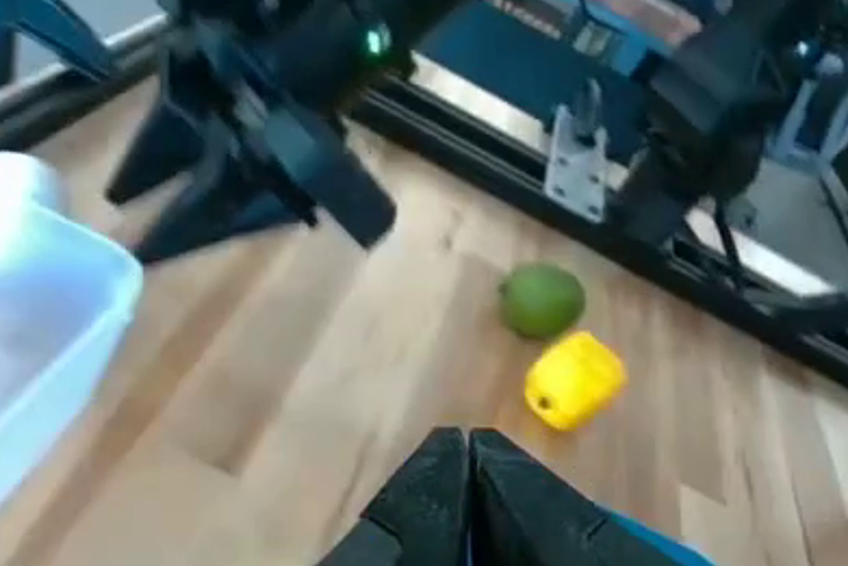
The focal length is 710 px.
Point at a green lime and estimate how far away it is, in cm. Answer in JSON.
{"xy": [541, 291], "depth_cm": 42.6}
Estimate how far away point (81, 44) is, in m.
0.40
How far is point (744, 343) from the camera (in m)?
0.56
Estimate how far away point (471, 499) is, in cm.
8.5
